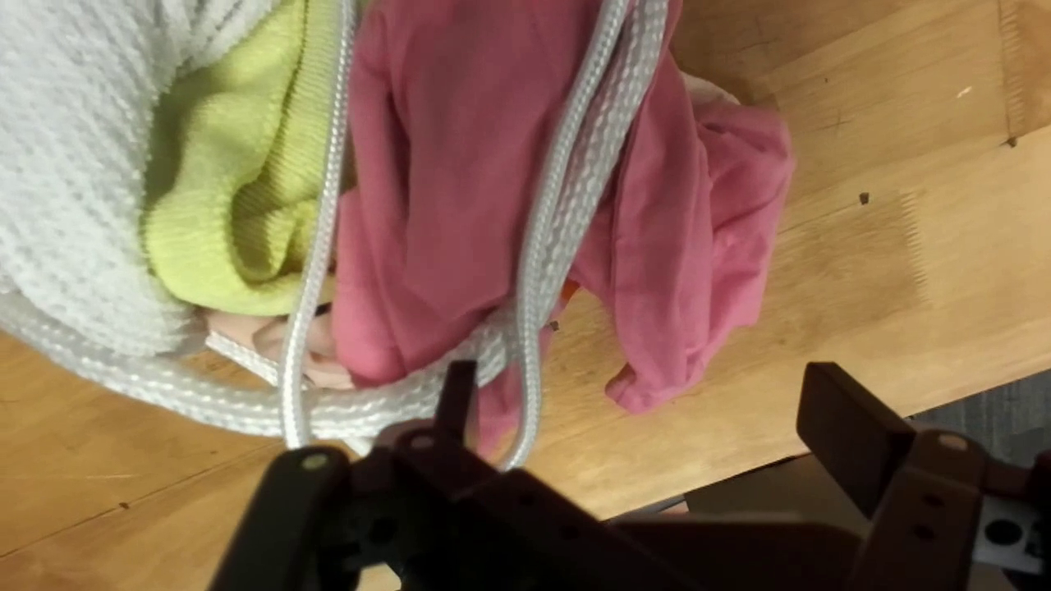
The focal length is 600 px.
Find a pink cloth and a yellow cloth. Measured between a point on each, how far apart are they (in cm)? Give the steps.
Pink cloth: at (465, 62), depth: about 14.5 cm
Yellow cloth: at (246, 112), depth: about 16.2 cm
Difference in the image plane: about 6.1 cm
Depth difference = 16.2 - 14.5 = 1.7 cm
Total distance = sqrt(difference in the image plane^2 + depth difference^2) = sqrt(6.1^2 + 1.7^2) = 6.3 cm
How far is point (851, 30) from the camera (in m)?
0.249
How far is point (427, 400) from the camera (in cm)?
16.0
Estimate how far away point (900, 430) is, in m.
0.125
